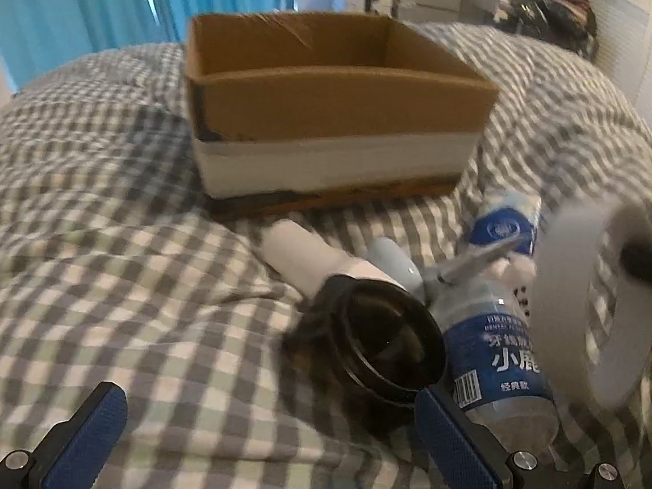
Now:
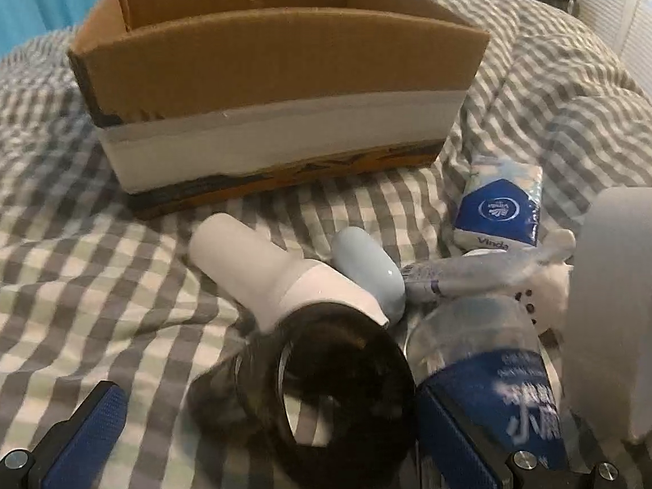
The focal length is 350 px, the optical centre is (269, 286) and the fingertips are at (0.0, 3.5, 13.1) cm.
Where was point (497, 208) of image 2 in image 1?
[502, 229]
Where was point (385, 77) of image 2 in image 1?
[418, 124]
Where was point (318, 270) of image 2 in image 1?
[363, 264]
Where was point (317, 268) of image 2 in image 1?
[362, 263]
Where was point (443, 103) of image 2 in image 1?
[462, 144]
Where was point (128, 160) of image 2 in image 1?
[218, 171]
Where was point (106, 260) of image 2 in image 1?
[197, 247]
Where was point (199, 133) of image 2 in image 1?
[277, 155]
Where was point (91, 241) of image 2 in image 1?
[184, 231]
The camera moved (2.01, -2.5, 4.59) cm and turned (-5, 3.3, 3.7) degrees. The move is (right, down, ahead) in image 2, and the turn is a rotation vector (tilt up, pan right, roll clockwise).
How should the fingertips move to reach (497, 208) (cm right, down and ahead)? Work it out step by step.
Match in image 1: (502, 229)
Lens distortion: too large to triangulate
Estimated depth ≈ 17.0 cm
Right of the camera ≈ 13.4 cm
Down from the camera ≈ -4.6 cm
Offset = (right, down, depth) - fingertips = (13.4, -4.6, 17.0) - (0.0, 3.5, 13.1) = (13.4, -8.1, 3.9) cm
Between the fingers? no
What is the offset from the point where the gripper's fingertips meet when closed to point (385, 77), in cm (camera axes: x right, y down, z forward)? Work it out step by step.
Match in image 1: (418, 124)
Lens distortion: too large to triangulate
Estimated depth ≈ 14.6 cm
Right of the camera ≈ 5.8 cm
Down from the camera ≈ -10.5 cm
Offset = (right, down, depth) - fingertips = (5.8, -10.5, 14.6) - (0.0, 3.5, 13.1) = (5.8, -14.0, 1.5) cm
Between the fingers? no
